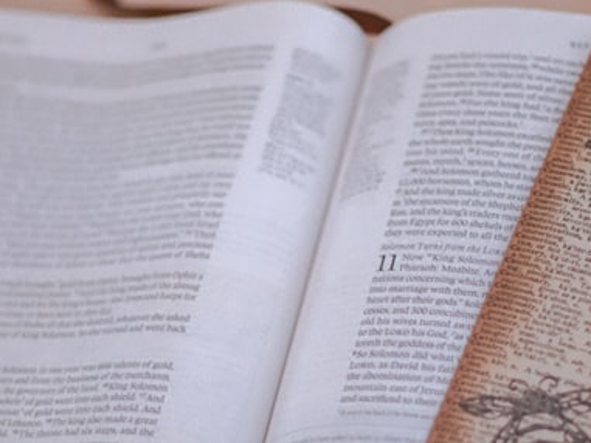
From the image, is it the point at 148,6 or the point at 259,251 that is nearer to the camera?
the point at 259,251

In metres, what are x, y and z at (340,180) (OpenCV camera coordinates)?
(0.02, -0.02, 0.60)

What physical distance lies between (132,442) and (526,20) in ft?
0.82

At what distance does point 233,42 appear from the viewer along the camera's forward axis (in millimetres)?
645

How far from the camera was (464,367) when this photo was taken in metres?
0.52

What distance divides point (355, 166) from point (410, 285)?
0.07 m

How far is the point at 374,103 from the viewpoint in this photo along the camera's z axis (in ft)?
2.02

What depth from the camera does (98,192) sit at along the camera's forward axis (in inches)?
24.6

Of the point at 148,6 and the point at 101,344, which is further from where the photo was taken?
the point at 148,6

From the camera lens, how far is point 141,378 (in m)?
0.56

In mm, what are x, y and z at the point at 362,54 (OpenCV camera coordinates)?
(32, -79, 645)

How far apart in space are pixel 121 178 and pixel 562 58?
0.20 metres

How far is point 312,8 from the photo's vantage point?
25.3 inches

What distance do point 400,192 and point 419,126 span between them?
34 millimetres

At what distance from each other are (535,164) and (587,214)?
3 cm

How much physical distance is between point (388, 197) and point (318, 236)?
4 cm

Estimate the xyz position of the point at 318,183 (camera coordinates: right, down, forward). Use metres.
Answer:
(0.01, -0.02, 0.61)

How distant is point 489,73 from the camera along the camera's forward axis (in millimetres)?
593

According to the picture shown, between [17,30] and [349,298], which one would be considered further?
[17,30]

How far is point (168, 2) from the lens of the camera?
27.7 inches

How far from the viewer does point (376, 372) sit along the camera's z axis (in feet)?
1.75
